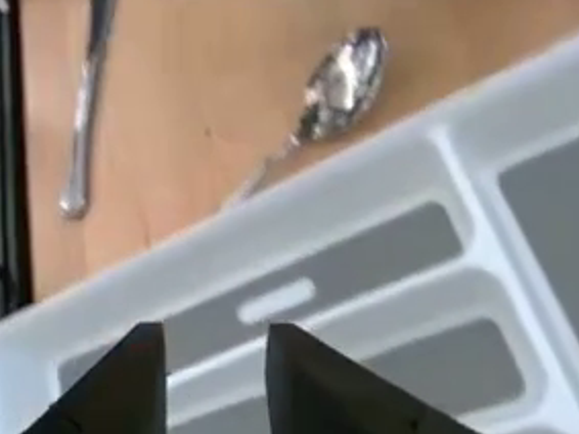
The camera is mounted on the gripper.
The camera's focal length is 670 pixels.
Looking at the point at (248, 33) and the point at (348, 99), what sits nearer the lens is the point at (348, 99).
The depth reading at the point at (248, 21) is 40.6 cm.
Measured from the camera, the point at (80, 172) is 41.8 cm away.
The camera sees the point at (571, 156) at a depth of 30.6 cm.
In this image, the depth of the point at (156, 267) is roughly 32.5 cm.
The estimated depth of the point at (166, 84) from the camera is 41.6 cm.
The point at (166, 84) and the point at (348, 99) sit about 12.9 cm from each other.
